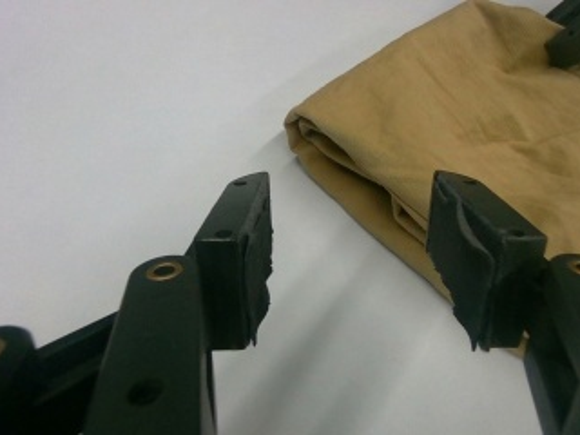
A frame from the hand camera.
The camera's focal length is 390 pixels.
What depth does the camera see the point at (216, 95) at?
A: 9.7cm
B: 43.5cm
C: 92.4cm
D: 20.5cm
D
quick check: the point at (162, 303) or the point at (214, 62) closer to cam?
A: the point at (162, 303)
B: the point at (214, 62)
A
how far away is the point at (214, 62) from the point at (386, 196)
A: 6.7cm
B: 12.2cm
B
